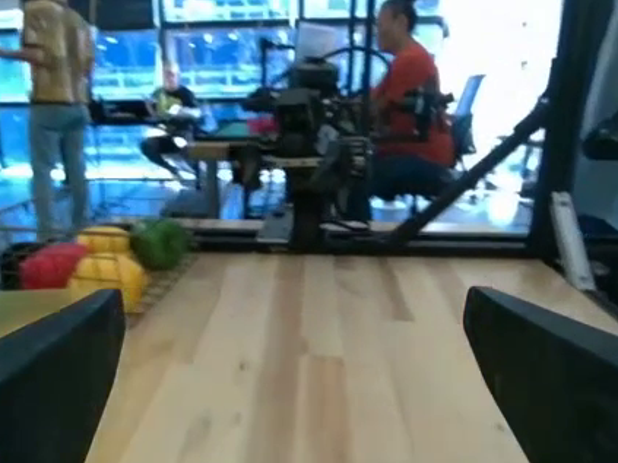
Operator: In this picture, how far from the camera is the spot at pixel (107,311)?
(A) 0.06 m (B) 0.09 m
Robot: (B)
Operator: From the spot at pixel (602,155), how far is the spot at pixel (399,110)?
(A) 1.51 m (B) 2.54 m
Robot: (A)
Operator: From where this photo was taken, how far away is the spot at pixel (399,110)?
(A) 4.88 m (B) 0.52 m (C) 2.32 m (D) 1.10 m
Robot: (C)
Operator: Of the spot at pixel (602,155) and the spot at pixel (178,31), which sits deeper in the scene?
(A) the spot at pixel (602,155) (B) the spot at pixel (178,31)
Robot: (B)
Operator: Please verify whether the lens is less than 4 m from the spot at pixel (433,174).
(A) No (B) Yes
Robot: (B)
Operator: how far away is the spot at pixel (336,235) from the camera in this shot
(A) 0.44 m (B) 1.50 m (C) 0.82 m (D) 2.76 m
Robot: (C)
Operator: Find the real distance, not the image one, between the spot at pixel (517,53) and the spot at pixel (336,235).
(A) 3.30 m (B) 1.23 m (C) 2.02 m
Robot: (A)
